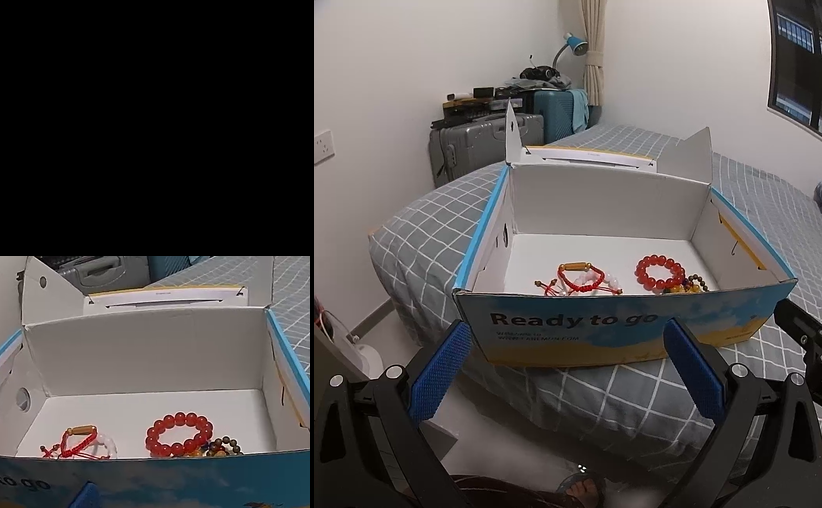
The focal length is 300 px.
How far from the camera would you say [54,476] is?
7.35 inches

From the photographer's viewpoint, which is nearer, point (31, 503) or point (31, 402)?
point (31, 503)

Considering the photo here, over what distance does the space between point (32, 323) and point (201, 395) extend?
26.3cm

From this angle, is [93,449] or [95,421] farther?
[95,421]

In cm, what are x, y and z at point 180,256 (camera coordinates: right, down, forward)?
(8.7, -52.6, 116.9)

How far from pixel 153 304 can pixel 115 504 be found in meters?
0.47

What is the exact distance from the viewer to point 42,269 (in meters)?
0.45

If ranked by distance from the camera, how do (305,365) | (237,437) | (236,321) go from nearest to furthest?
(237,437) < (236,321) < (305,365)

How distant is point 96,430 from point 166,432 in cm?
8.5

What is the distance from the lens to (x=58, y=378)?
430mm

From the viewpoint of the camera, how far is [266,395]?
35.7 cm

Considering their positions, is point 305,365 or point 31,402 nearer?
point 31,402

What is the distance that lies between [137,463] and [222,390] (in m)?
0.26

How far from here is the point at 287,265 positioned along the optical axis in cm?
102.4

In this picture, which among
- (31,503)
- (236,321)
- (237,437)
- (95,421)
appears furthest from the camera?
(95,421)

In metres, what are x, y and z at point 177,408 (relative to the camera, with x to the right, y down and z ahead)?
(0.029, 0.035, 0.381)

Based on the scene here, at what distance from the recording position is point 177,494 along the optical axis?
0.18 m

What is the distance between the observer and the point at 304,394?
0.20 metres

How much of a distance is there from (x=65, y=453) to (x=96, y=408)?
0.11 metres

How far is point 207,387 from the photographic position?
403 mm

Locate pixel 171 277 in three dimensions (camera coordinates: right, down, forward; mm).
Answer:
(48, -391, 1064)

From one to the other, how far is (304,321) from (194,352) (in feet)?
1.33

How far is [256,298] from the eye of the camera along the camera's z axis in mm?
450
